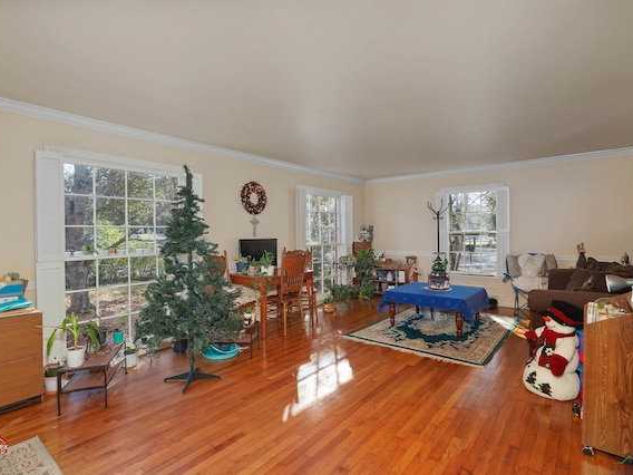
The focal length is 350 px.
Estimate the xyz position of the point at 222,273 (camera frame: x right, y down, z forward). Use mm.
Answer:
(-956, 366, 3474)

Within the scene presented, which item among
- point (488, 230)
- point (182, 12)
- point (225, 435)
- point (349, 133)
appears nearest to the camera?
point (182, 12)

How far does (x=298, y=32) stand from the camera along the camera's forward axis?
2031 mm

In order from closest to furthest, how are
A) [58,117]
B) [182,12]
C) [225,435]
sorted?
[182,12] < [225,435] < [58,117]

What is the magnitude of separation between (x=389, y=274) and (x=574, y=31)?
199 inches

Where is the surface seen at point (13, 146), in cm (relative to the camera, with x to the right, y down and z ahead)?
(-269, -81, 299)

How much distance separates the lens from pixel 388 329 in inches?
184

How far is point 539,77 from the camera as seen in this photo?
2.68 metres

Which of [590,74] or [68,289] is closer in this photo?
[590,74]

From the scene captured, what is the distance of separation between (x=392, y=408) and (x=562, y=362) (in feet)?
4.54

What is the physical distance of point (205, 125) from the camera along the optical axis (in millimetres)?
3695

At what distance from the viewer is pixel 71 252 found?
341 cm

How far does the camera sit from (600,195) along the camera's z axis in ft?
17.6

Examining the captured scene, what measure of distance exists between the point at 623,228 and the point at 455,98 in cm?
403

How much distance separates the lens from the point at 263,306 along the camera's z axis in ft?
14.2

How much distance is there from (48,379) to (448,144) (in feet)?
16.6

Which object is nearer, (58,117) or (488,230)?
(58,117)

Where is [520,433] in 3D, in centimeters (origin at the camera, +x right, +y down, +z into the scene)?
(136, 131, 236)

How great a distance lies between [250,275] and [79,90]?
2.65 m

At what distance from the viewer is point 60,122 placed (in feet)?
10.7

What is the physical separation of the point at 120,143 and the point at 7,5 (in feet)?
6.86

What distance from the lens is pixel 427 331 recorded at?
4554 millimetres

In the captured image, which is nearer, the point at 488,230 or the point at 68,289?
the point at 68,289
